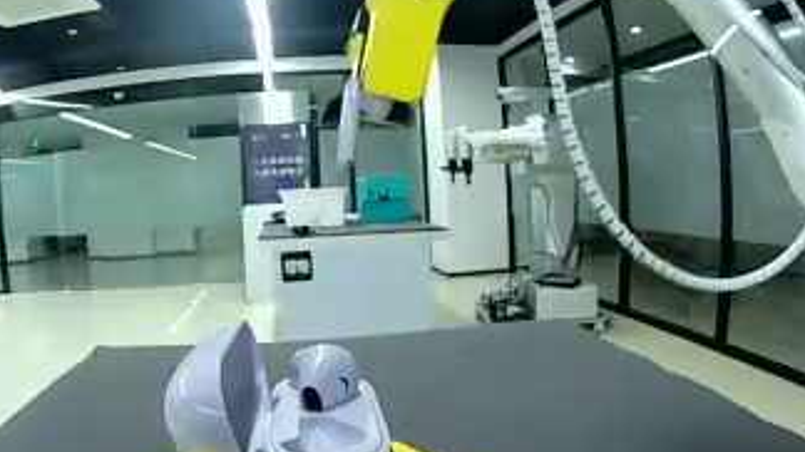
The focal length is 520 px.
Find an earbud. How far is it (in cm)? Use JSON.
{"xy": [321, 368], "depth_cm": 11.6}
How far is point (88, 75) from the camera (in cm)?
471.3
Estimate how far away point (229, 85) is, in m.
4.707
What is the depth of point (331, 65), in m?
4.656
